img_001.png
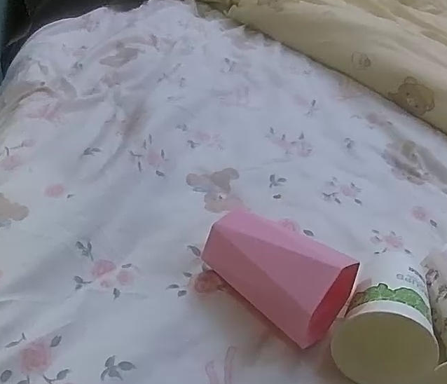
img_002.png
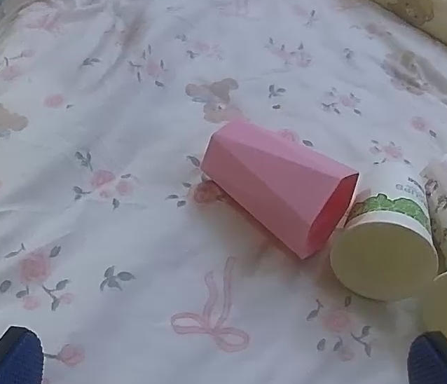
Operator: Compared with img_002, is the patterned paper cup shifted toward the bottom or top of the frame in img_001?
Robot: bottom
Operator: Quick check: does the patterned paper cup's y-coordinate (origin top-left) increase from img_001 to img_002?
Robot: no
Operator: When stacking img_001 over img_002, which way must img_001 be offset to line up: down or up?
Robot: up
